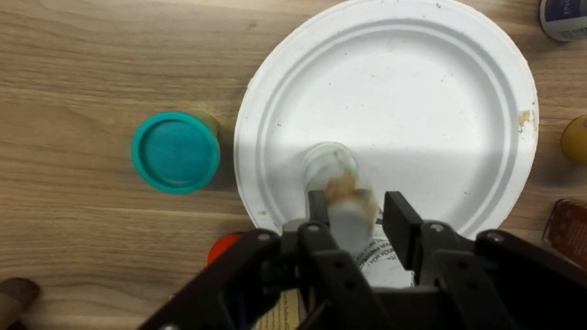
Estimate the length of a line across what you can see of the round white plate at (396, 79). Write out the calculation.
Real size ≈ 20.9 cm
Edges: (239, 112), (537, 120)
Size in the image = √((537 − 239)² + (120 − 112)²) = 298 px
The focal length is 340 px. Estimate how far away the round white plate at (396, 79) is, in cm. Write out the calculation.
Depth = focal length × real size / size in the image = 340 × 20.9 / 298 = 23.8 cm
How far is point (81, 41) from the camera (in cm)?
23.0
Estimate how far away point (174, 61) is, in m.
0.236
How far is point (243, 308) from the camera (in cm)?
10.1
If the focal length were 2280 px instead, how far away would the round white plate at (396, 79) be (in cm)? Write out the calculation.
Depth = focal length × real size / size in the image = 2280 × 20.9 / 298 = 159.9 cm
